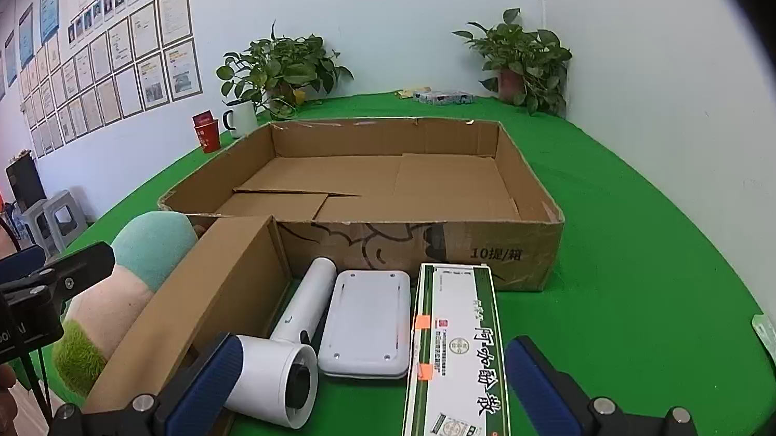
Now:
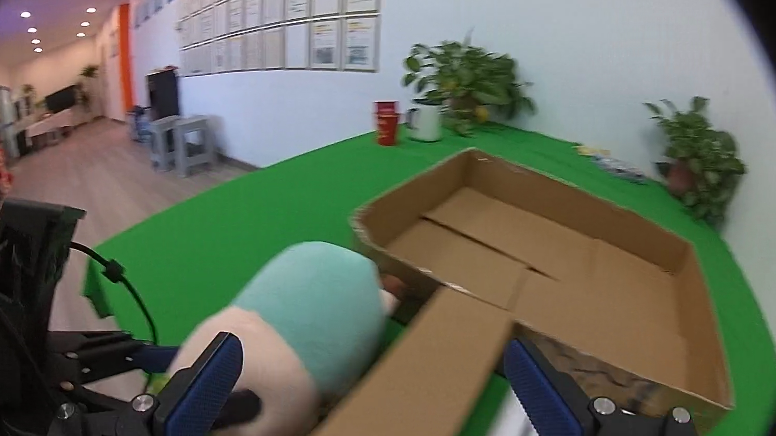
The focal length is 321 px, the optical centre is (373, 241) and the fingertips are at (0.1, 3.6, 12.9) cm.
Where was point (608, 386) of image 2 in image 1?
[391, 244]
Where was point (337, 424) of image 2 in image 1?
[146, 309]
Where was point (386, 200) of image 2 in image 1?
[189, 181]
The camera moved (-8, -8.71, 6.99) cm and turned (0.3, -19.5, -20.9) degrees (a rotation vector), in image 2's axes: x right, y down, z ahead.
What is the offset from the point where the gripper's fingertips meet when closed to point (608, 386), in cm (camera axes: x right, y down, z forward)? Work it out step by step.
Same point in image 1: (391, 244)
Lens distortion: too large to triangulate
Depth by eye ≈ 17.1 cm
Right of the camera ≈ 17.5 cm
Down from the camera ≈ 10.8 cm
Offset = (right, down, depth) − fingertips = (17.5, 10.8, 17.1) − (0.1, 3.6, 12.9) = (17.4, 7.2, 4.2) cm
Between the fingers? no
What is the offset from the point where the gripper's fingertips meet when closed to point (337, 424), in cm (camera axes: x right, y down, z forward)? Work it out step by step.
Same point in image 1: (146, 309)
Lens distortion: too large to triangulate
Depth by eye ≈ 14.2 cm
Right of the camera ≈ -1.8 cm
Down from the camera ≈ 9.2 cm
Offset = (right, down, depth) − fingertips = (-1.8, 9.2, 14.2) − (0.1, 3.6, 12.9) = (-1.9, 5.6, 1.3) cm
Between the fingers? no
